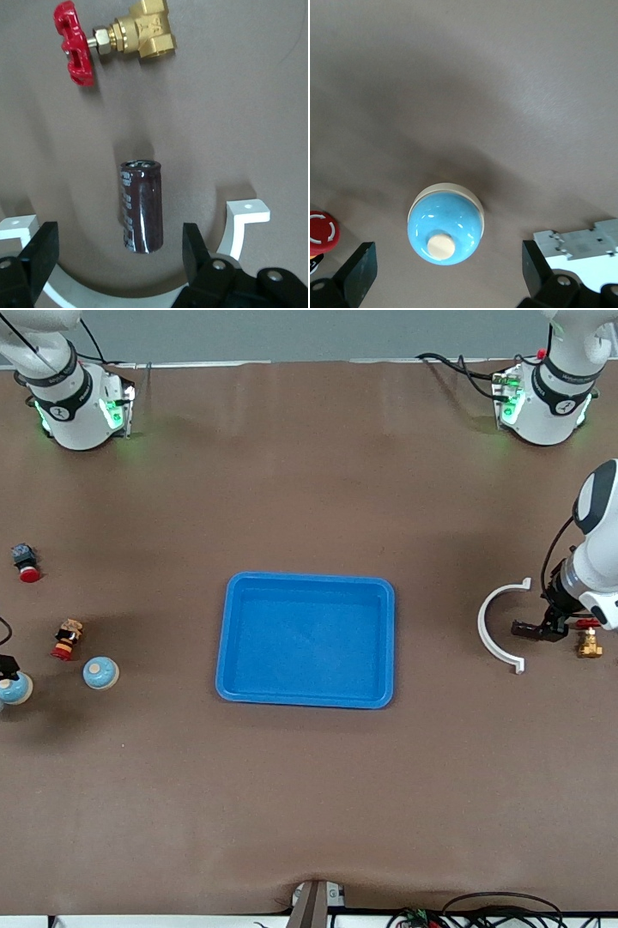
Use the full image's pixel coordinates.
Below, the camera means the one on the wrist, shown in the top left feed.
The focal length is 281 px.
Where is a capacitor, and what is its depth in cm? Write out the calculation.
Position in the image: (140, 205)
Endpoints: (139, 159), (143, 253)
Span in the image = √((143 − 139)² + (253 − 159)²) = 94 px
True span ≈ 6.4 cm
Distance = focal length × true span / span in the image = 281 × 6.4 / 94 = 19.1 cm
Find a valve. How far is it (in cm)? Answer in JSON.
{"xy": [120, 37], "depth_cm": 17.5}
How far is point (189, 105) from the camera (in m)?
0.208
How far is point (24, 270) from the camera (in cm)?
11.2
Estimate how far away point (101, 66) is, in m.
0.206
